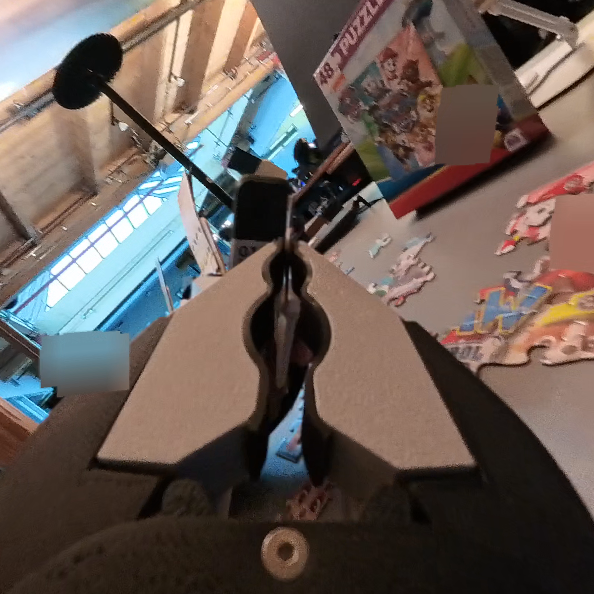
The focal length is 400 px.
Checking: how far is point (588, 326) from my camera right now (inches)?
About 7.1 inches
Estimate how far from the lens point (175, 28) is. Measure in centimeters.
About 463.7 centimeters
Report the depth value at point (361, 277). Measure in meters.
About 0.500 meters
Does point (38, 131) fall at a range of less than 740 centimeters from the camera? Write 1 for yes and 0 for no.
1
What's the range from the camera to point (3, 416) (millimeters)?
About 1640 millimeters
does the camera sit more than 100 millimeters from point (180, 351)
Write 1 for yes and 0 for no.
0
